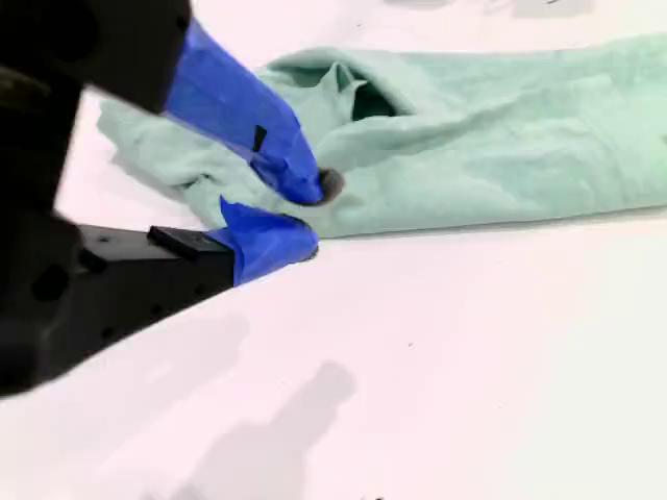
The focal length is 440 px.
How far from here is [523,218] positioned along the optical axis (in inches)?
8.04

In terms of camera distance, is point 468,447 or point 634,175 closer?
point 468,447

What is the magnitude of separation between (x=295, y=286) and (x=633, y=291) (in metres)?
0.141

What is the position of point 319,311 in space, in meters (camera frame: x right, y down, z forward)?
(-0.017, 0.035, 0.199)

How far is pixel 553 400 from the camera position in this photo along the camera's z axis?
6.29 inches

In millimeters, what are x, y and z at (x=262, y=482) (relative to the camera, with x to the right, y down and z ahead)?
(-33, 94, 161)

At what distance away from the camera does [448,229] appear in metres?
0.215

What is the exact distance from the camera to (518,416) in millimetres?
158

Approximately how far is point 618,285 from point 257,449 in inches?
6.15

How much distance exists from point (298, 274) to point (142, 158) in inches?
4.80

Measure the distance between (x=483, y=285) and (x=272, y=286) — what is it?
0.097 m

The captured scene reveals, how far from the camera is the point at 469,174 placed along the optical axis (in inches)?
8.37

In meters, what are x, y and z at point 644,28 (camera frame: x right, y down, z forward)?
(0.178, -0.145, 0.285)

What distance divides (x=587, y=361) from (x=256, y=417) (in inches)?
4.95

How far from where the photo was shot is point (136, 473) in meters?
0.172

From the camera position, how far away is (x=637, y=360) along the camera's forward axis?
16.3cm

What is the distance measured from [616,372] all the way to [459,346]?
0.054 m

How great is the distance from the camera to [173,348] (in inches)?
7.98

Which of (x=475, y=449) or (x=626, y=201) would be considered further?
(x=626, y=201)

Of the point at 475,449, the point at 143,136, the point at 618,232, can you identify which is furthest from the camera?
the point at 143,136

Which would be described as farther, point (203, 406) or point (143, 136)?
point (143, 136)

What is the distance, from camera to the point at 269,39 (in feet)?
1.200

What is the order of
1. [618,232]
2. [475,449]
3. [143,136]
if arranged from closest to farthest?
[475,449]
[618,232]
[143,136]
